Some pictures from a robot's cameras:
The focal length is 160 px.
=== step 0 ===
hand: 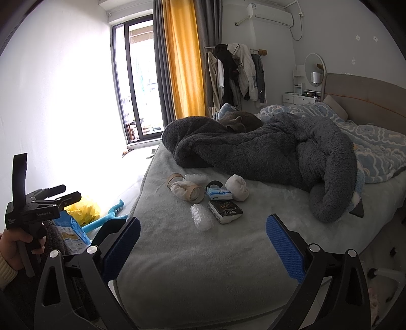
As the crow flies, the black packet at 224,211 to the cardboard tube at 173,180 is 18.6 centimeters.
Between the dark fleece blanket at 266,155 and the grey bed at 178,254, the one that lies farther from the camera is the dark fleece blanket.
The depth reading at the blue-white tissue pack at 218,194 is 36.2 centimeters.
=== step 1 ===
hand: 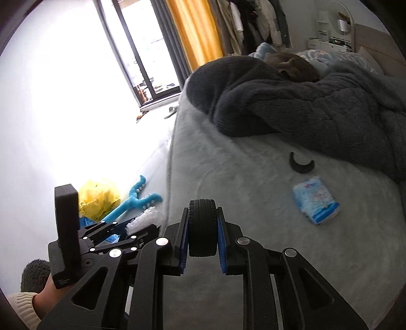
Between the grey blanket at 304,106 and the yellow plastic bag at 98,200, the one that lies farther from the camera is the yellow plastic bag.
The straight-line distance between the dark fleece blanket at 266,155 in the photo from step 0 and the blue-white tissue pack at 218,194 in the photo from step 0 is 20.9 centimeters.
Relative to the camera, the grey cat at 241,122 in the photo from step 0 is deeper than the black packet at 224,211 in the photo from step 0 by 38.4 centimeters.
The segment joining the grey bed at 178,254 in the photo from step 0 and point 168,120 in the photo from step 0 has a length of 203.4 centimeters.
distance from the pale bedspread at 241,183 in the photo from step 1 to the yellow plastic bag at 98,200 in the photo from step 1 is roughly 94.7 centimeters
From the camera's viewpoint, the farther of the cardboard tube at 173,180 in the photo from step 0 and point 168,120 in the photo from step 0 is point 168,120 in the photo from step 0.
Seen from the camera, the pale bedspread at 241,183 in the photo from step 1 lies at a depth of 24.7 centimeters.
